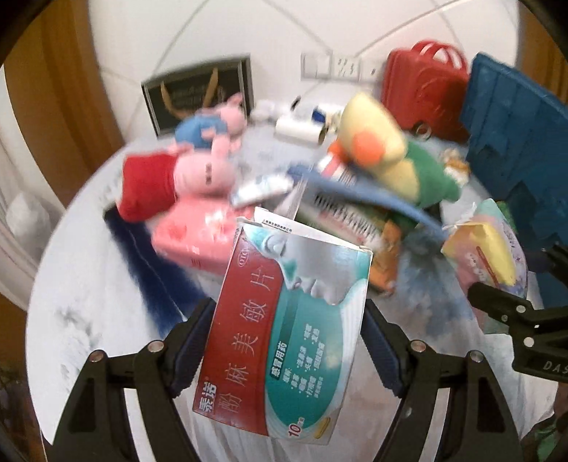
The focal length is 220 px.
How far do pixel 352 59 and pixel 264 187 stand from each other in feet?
1.82

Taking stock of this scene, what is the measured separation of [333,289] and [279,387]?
52 mm

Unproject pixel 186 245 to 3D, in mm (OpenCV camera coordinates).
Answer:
(-124, 18, 267)

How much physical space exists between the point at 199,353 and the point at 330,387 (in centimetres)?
6.0

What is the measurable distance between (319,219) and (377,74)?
0.61m

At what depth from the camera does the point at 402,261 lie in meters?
0.30

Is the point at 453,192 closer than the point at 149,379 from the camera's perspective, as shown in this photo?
No

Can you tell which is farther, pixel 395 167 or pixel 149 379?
pixel 395 167

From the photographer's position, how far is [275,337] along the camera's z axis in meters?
0.09

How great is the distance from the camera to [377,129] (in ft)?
0.78

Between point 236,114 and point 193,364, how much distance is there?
544mm

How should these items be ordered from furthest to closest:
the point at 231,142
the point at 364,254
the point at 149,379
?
the point at 231,142
the point at 364,254
the point at 149,379

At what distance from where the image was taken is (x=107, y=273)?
298mm

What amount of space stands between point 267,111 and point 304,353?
57.8 centimetres

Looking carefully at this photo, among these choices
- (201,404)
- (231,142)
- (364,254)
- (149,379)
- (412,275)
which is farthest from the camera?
(231,142)

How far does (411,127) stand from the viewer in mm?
514

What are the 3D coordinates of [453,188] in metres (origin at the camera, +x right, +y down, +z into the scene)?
(0.220, -0.059, 0.227)

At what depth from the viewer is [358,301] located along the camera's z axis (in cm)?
9.8

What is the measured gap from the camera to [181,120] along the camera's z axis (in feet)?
1.75

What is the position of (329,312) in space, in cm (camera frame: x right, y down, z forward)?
(2.1, 3.7, 9.6)

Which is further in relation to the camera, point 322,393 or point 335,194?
point 335,194

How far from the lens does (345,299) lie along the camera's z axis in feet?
0.32

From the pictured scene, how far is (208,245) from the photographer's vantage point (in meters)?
0.27
